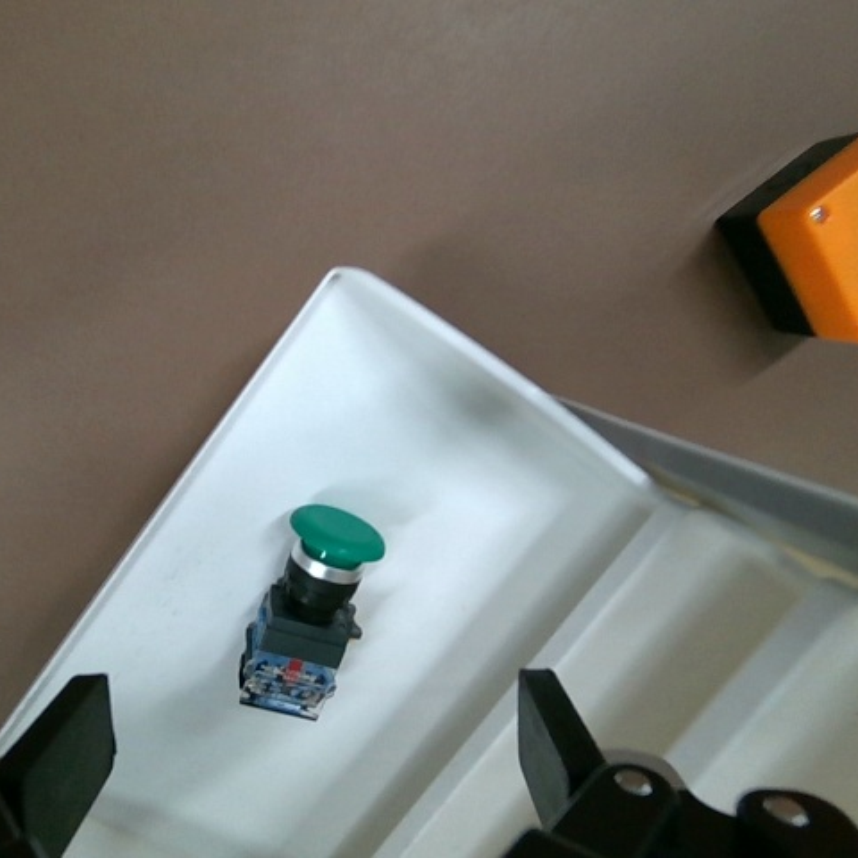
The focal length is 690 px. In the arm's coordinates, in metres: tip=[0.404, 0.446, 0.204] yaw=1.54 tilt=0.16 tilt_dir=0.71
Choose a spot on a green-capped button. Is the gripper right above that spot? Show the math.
Green-capped button: at (342, 540)
Where the gripper would land: (300, 538)
Offset right in the image ≈ 0.015 m
Offset up in the image ≈ -0.001 m
Image right, in the arm's axes = (cos(yaw), sin(yaw)) = (cos(1.54), sin(1.54)) = (0.031, 1.000)
Image up, in the arm's axes = (-sin(yaw), cos(yaw)) = (-1.000, 0.031)
Move = offset right · image right + offset up · image up = 0.015 · (0.031, 1.000) + (-0.001) · (-1.000, 0.031) = (0.001, 0.015) m
New position = tip + move = (0.404, 0.446) + (0.001, 0.015) = (0.405, 0.461) m
Distance to move = √(0.001² + 0.015²) = 0.015 m
Lined up (within 0.02 m)? 0.015 < 0.02, so yes
